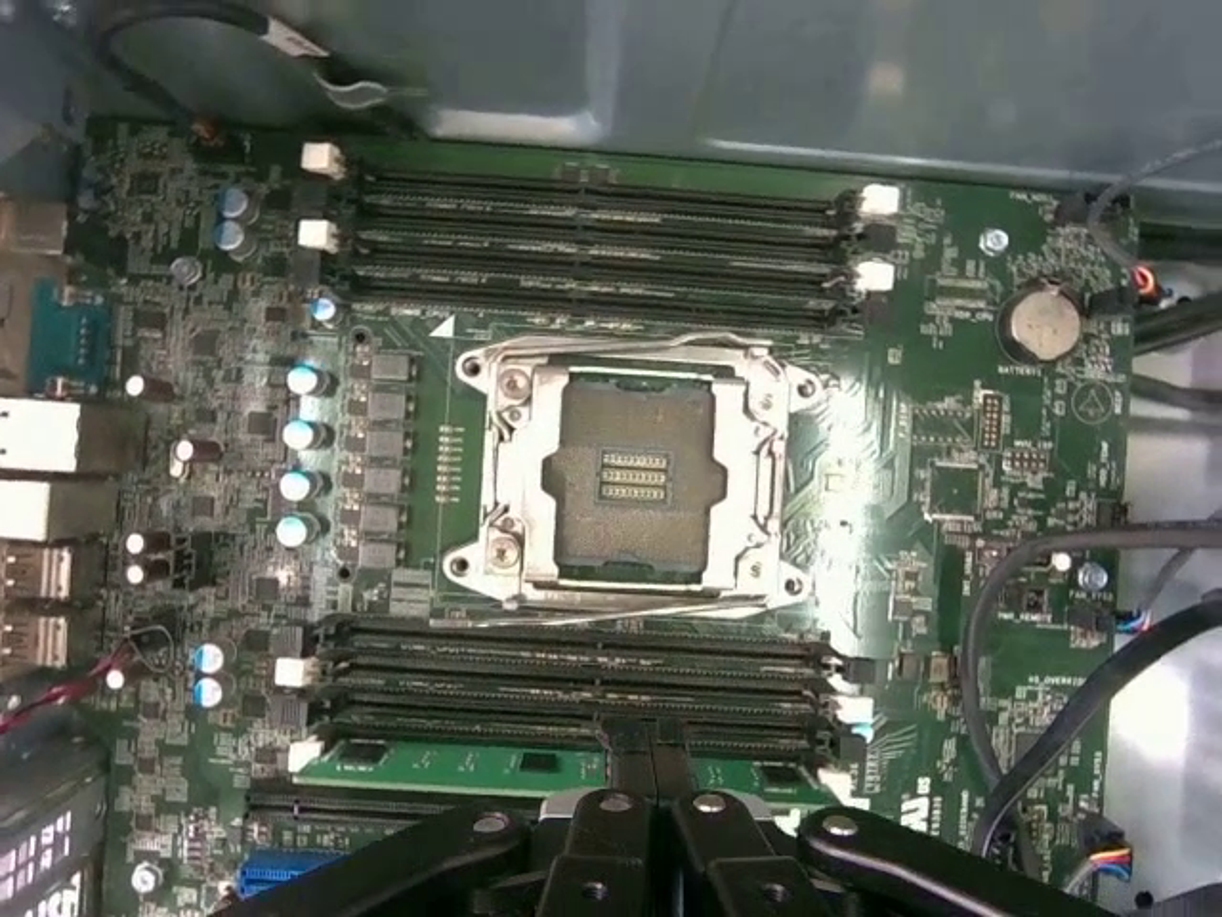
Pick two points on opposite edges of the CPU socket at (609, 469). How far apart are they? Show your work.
Physical span ≈ 8.4 cm
Edge pixels: (484, 464), (783, 478)
Span in pixels = √((783 - 484)² + (478 - 464)²) = 299 px
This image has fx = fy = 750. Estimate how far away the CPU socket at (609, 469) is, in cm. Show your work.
Distance = focal length · physical span / span in pixels = 750 · 8.4 / 299 = 21.1 cm
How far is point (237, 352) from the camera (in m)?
0.212
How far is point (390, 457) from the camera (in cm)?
21.1
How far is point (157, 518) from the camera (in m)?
0.212
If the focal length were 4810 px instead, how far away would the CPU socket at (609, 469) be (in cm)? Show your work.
Distance = focal length · physical span / span in pixels = 4810 · 8.4 / 299 = 135.1 cm
